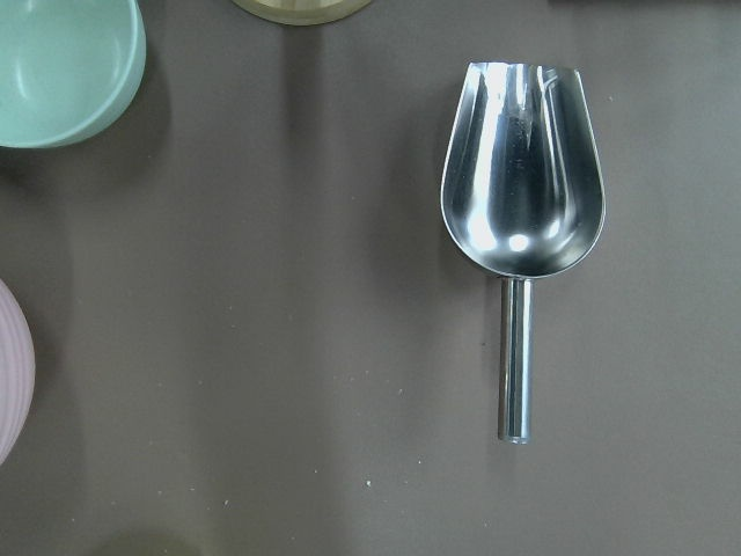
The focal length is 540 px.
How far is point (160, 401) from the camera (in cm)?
36.2
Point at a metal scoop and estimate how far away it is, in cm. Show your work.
Pixel: (520, 220)
Edge pixels: (523, 64), (523, 443)
Size in the image = 443 - 64 = 379 px
Actual size ≈ 23.4 cm
Distance = focal length * actual size / size in the image = 540 * 23.4 / 379 = 33.3 cm
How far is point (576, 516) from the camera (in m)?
0.359
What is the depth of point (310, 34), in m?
0.357
